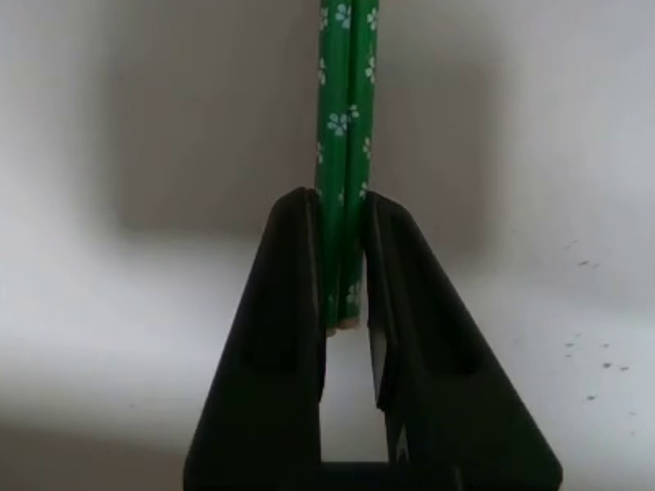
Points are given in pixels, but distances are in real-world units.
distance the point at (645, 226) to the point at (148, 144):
13.1 cm
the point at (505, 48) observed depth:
13.0 cm
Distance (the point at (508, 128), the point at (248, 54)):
6.7 cm
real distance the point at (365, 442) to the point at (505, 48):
11.3 cm
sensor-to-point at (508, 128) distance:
13.6 cm
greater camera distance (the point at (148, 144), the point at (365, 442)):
The point at (365, 442)
